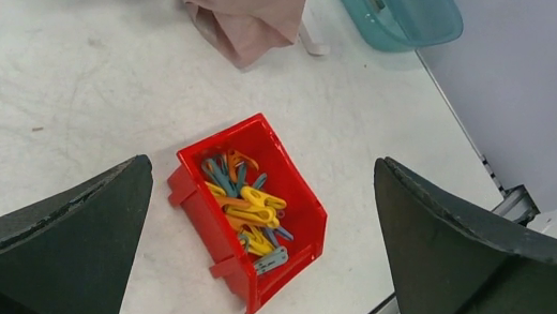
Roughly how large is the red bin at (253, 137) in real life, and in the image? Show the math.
True size ≈ 18.0 cm
Edge pixels: (203, 141), (291, 277)
Size in the image = √((291 − 203)² + (277 − 141)²) = 162 px
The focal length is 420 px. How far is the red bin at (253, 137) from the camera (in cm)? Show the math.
Depth = focal length × true size / size in the image = 420 × 18.0 / 162 = 46.7 cm
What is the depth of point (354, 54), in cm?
76.2
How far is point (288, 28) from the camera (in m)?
0.552
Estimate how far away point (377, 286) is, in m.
0.562
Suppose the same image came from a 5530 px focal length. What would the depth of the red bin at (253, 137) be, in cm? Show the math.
Depth = focal length × true size / size in the image = 5530 × 18.0 / 162 = 614.4 cm
